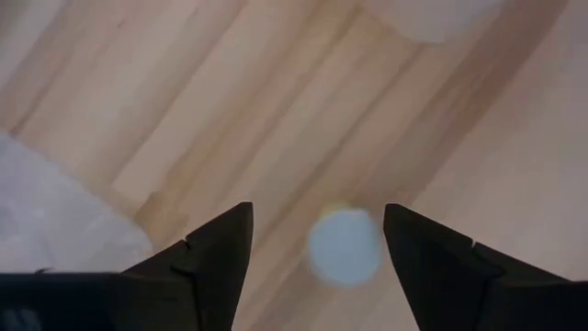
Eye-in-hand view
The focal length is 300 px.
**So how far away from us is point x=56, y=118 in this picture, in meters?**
About 0.166 meters from the camera.

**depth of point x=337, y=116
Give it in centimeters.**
Its depth is about 15.9 centimeters.

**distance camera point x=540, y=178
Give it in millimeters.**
Estimated at 154 millimeters.

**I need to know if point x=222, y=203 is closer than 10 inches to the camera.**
Yes

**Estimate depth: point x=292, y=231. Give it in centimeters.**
I'd say 16.0 centimeters.

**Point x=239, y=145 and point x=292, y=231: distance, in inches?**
My estimate is 2.1 inches.

